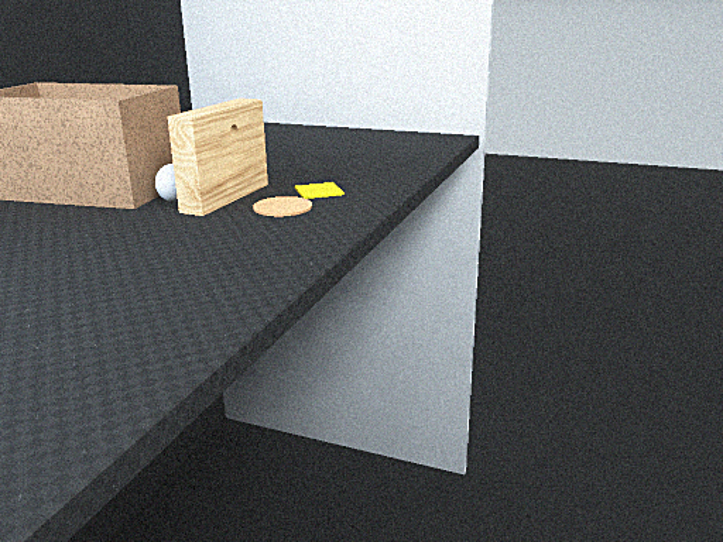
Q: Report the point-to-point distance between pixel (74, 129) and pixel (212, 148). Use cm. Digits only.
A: 20.6
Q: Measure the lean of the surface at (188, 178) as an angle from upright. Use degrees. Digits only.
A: 0
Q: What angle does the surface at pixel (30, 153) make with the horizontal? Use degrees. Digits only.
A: 90
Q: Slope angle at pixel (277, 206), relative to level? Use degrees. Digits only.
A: 1
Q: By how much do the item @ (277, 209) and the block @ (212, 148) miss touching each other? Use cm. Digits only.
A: 4.4
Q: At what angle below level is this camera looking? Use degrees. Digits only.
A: 23
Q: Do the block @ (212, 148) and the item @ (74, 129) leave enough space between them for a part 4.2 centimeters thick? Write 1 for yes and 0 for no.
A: 1
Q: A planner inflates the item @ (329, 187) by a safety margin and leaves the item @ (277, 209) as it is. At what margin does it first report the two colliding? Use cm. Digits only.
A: 0.7
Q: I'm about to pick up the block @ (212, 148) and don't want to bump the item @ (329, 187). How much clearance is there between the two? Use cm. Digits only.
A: 5.3
